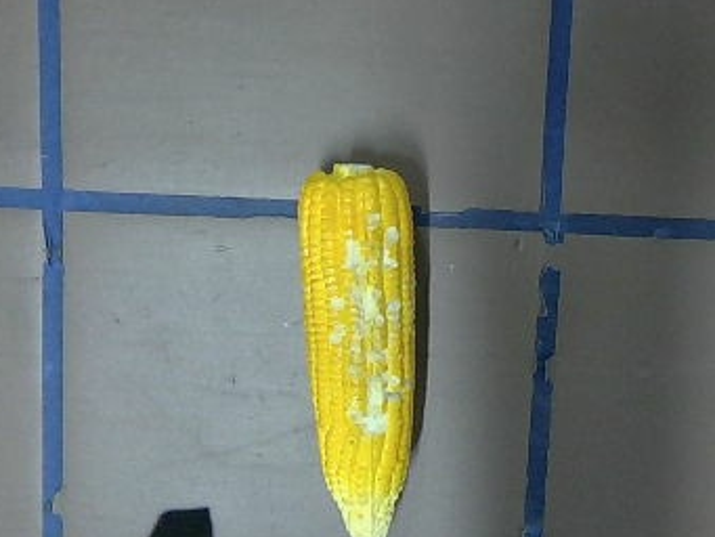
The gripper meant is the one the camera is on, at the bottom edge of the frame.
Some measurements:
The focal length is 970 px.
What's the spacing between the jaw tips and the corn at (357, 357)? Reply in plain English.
26.9 cm from the fingertips.
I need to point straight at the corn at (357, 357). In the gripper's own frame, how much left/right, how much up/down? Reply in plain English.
Move 4.5 cm left and 5.0 cm down.
